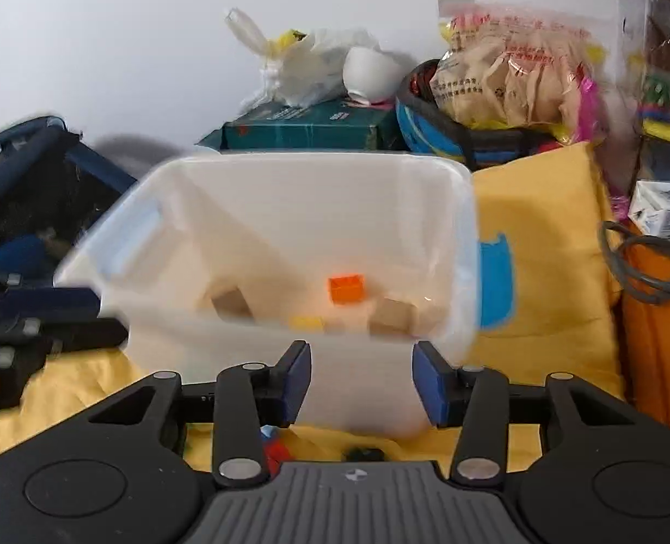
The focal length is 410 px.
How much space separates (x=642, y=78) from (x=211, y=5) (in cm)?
74.7

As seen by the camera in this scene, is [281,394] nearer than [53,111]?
Yes

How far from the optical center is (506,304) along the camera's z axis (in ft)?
0.703

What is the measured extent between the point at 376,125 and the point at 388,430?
0.395 metres

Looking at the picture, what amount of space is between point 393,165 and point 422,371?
0.693ft

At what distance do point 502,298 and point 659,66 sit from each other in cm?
35.6

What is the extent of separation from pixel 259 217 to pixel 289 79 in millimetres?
313

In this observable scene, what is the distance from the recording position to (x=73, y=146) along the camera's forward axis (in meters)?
0.654

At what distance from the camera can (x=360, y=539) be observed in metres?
0.043

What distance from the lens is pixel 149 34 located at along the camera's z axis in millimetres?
733

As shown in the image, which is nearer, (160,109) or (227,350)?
(227,350)

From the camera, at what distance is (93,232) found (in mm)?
271

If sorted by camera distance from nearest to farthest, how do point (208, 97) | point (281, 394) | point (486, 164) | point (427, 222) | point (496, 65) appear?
point (281, 394), point (427, 222), point (496, 65), point (486, 164), point (208, 97)

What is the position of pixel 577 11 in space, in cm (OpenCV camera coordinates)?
(35.6, -39.1, 43.4)

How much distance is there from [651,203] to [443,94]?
289 mm

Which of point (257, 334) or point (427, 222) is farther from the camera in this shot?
point (427, 222)

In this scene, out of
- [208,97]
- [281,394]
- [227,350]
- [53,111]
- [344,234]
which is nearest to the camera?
[281,394]

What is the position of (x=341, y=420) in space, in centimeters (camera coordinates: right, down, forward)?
(0.3, 10.1, 26.2)

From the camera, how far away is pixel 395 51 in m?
0.602

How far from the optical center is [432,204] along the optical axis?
0.981ft

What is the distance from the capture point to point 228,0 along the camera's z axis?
63.5cm

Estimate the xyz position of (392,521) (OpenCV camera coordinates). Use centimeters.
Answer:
(0.7, 3.3, 4.6)

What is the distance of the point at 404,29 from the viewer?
57.0 cm
